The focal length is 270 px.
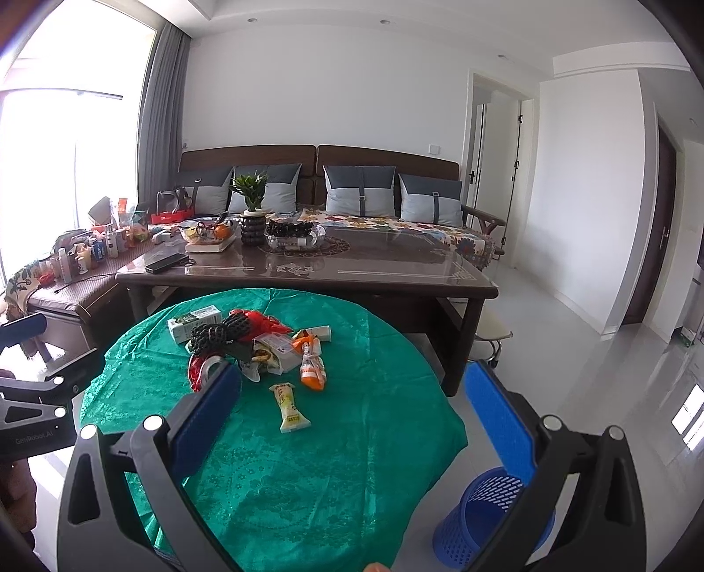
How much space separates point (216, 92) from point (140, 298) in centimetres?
215.2

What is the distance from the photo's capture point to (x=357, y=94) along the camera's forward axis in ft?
6.247

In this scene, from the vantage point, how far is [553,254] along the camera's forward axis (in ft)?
6.876

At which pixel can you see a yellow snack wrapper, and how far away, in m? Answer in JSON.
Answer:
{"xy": [288, 407], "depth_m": 0.344}

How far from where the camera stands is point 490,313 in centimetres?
122.0

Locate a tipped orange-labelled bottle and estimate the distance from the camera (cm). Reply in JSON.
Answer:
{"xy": [311, 370], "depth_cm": 41.0}

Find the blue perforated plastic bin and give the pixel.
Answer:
[480, 519]

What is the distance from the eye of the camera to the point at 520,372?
112.9cm

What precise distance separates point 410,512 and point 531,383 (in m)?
1.168

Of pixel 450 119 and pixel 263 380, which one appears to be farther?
pixel 450 119

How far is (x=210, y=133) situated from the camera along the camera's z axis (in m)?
1.932

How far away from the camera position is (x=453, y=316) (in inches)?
39.81

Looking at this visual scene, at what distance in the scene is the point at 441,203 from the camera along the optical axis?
81.32 inches

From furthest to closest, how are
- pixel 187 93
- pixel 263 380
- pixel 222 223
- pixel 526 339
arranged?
pixel 187 93 → pixel 526 339 → pixel 222 223 → pixel 263 380

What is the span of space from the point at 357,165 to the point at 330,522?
7.512 ft

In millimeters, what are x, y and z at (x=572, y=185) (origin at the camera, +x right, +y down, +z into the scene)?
(2070, -990, 1749)

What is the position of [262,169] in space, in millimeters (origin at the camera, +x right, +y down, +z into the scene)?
(-726, -999, 1981)

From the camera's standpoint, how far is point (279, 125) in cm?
197.6

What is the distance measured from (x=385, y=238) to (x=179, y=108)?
2.370 meters

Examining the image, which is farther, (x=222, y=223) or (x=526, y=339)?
(x=526, y=339)
